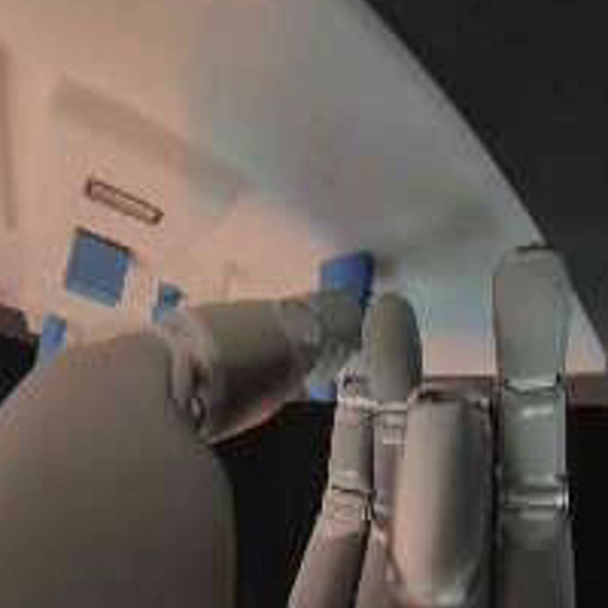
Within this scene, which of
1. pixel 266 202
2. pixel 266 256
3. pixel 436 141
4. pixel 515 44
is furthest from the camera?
pixel 266 256

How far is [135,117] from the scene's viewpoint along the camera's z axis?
9.5cm

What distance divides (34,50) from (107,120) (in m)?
0.023

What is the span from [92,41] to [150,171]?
32 mm

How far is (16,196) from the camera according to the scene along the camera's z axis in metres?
0.132

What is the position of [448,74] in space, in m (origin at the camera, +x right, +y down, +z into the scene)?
(0.030, -0.038, 0.079)

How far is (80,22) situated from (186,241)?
0.069m

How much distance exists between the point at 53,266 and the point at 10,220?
0.141 feet

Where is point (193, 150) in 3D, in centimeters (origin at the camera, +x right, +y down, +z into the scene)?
(-2.8, -3.3, 10.4)

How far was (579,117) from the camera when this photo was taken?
0.077 meters

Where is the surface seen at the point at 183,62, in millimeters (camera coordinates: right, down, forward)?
(-25, -42, 82)

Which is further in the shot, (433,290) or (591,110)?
(433,290)

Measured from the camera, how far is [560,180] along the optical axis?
93mm

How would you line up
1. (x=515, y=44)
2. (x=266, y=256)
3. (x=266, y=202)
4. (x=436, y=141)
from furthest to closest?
(x=266, y=256) → (x=266, y=202) → (x=436, y=141) → (x=515, y=44)

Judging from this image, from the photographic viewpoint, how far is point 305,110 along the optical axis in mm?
91

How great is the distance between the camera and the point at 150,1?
6.9 centimetres

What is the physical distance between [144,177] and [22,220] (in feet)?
0.289

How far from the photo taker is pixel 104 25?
2.88 inches

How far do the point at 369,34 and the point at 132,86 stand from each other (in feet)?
0.175

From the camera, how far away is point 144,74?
0.277 feet

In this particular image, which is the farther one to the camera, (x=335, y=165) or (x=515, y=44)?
(x=335, y=165)

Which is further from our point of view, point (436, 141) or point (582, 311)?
point (582, 311)

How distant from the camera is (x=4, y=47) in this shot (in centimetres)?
7.4
